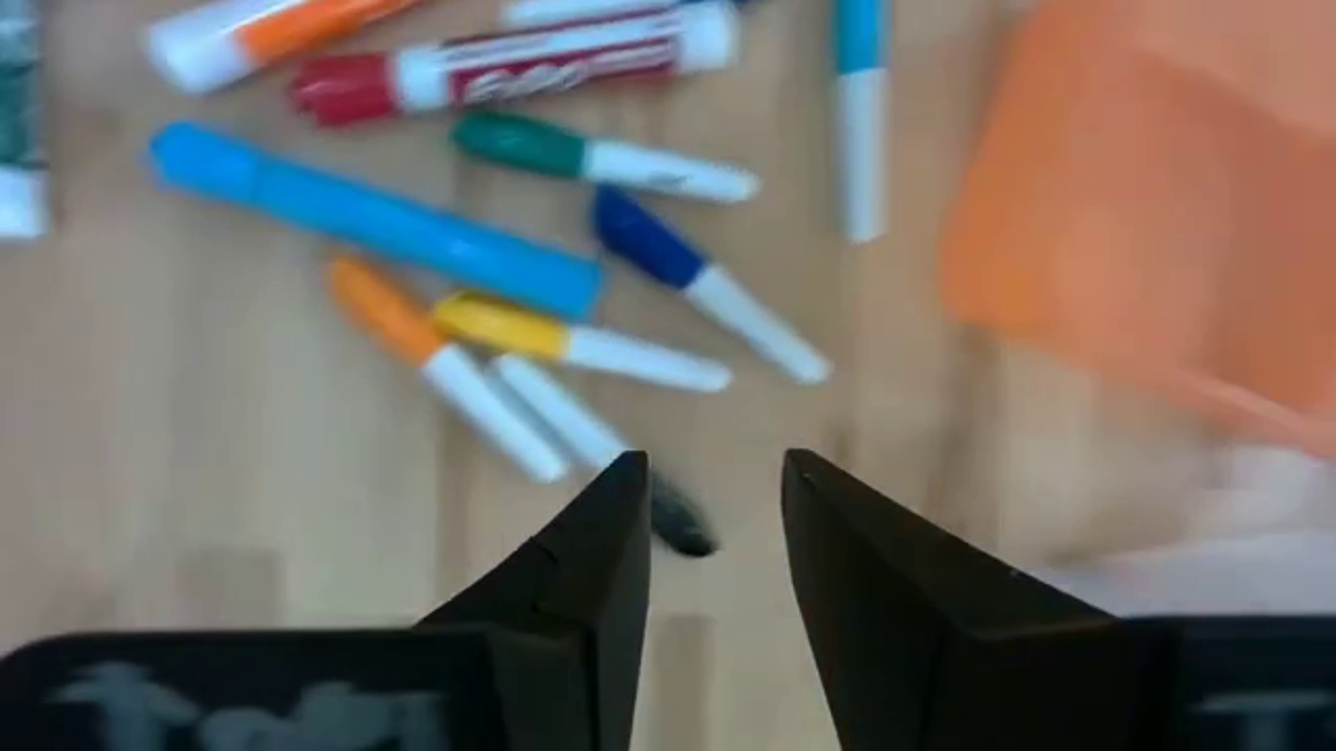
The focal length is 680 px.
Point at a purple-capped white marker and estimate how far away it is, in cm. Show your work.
Location: (633, 232)
Edge pixels: (594, 205), (826, 375)
Size in the image = sqrt((826 - 594)^2 + (375 - 205)^2) = 288 px
True size: about 8.9 cm
Depth = focal length * true size / size in the image = 680 * 8.9 / 288 = 21.0 cm
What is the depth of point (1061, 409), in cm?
23.5
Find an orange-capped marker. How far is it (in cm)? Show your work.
Location: (378, 305)
Edge pixels: (329, 262), (565, 471)
Size in the image = sqrt((565 - 329)^2 + (471 - 262)^2) = 315 px
True size: about 8.8 cm
Depth = focal length * true size / size in the image = 680 * 8.8 / 315 = 19.0 cm
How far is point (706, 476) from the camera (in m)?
0.22
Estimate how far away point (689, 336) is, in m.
0.21
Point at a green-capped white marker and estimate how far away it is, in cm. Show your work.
Location: (531, 144)
Edge pixels: (457, 126), (751, 197)
Size in the image = sqrt((751 - 457)^2 + (197 - 126)^2) = 302 px
True size: about 8.8 cm
Depth = focal length * true size / size in the image = 680 * 8.8 / 302 = 19.8 cm
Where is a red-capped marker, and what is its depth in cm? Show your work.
Location: (675, 40)
Edge pixels: (291, 97), (737, 31)
Size in the image = sqrt((737 - 291)^2 + (97 - 31)^2) = 451 px
True size: about 12.3 cm
Depth = focal length * true size / size in the image = 680 * 12.3 / 451 = 18.5 cm
